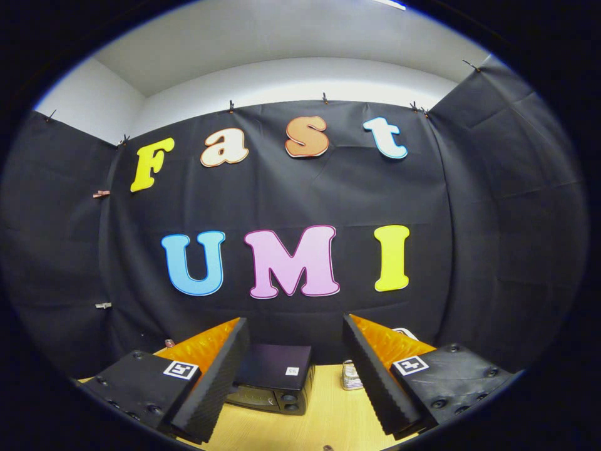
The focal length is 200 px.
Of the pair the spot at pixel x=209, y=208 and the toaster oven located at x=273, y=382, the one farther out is the spot at pixel x=209, y=208.
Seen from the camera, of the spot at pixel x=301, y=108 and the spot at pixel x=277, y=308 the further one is the spot at pixel x=301, y=108.
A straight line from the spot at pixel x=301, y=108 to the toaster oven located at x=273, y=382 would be 131 cm long.
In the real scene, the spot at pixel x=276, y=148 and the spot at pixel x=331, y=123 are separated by 34 cm, point to point.
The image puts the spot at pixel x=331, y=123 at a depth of 94 cm.
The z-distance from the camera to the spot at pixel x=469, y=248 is 74 cm.
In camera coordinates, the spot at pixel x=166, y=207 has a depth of 85 cm.
